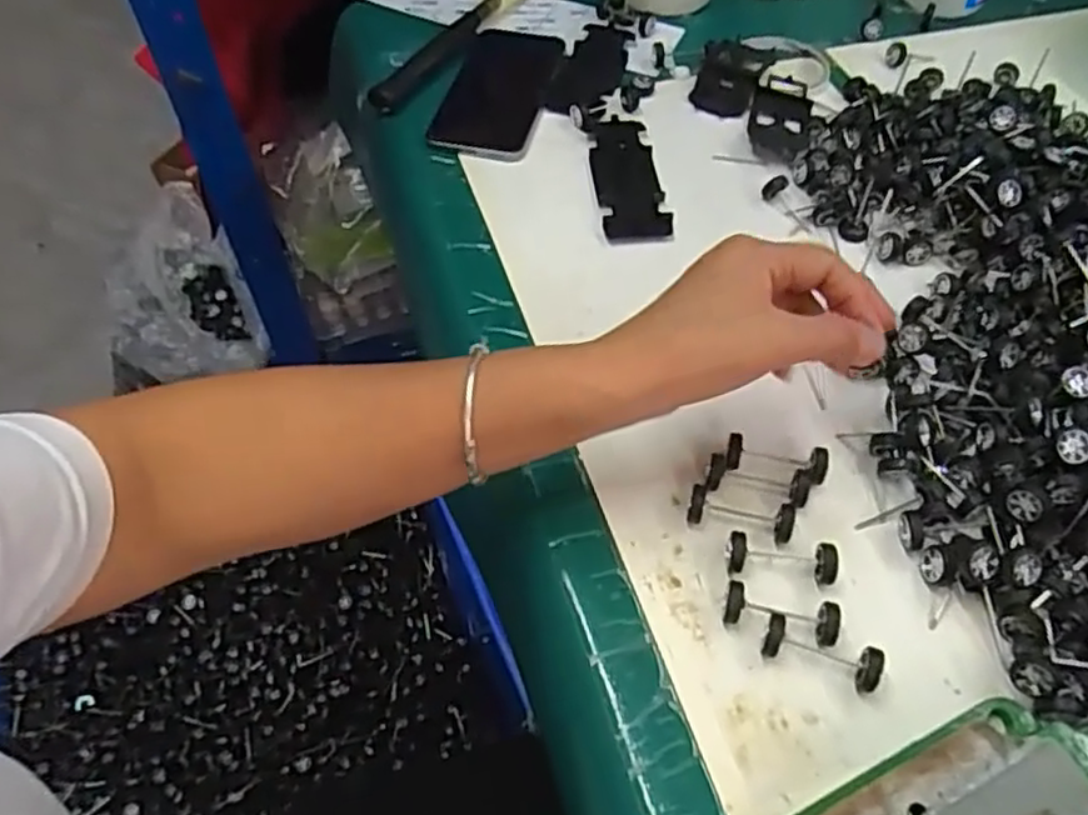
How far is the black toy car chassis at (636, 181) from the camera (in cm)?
58.9
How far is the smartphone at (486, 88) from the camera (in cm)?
64.8
